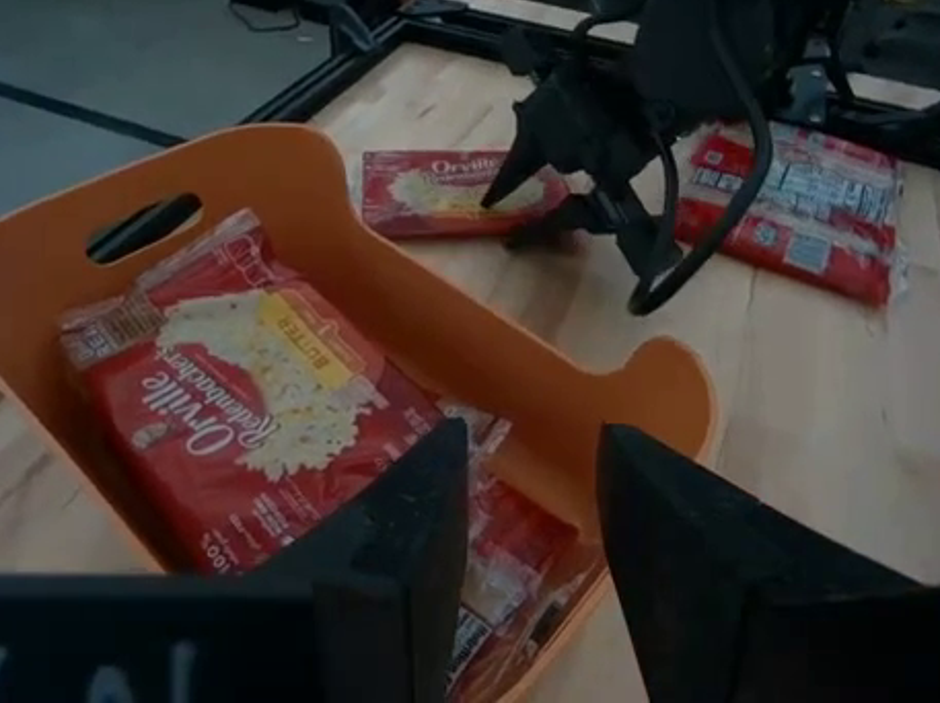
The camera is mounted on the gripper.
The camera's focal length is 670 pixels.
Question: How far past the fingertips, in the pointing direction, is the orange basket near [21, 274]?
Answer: 7 inches

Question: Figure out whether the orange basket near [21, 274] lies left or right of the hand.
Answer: left

